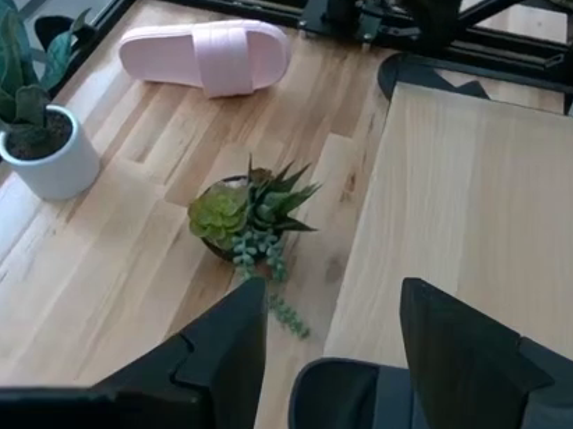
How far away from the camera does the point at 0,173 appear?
2.015 ft

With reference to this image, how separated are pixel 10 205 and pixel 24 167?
0.083 meters

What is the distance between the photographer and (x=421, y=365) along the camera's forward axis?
89mm

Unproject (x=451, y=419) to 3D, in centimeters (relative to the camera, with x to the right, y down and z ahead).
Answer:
(2.9, 3.6, 7.7)

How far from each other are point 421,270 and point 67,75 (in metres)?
0.616

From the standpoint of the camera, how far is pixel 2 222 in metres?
0.575

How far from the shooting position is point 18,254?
1.807 ft

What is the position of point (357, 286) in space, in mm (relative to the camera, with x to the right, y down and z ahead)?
(58, 58, 365)

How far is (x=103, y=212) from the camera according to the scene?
22.86 inches

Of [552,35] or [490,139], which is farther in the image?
[552,35]

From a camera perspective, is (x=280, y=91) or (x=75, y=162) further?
(x=280, y=91)

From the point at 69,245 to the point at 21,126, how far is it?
0.147m

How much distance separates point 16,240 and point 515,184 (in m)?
0.568

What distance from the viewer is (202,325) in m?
0.080

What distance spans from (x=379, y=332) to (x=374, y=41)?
0.544m

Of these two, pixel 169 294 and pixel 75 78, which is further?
pixel 75 78

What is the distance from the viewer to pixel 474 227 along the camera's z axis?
0.392 meters

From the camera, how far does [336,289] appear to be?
0.520m

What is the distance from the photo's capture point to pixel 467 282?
14.40 inches

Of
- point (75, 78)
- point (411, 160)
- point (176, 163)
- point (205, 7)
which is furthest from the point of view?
point (205, 7)

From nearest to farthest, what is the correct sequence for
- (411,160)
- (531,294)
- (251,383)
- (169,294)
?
(251,383) < (531,294) < (411,160) < (169,294)

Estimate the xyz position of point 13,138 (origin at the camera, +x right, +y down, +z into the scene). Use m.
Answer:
(-0.320, -0.089, 0.538)

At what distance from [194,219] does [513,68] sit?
55.8 centimetres
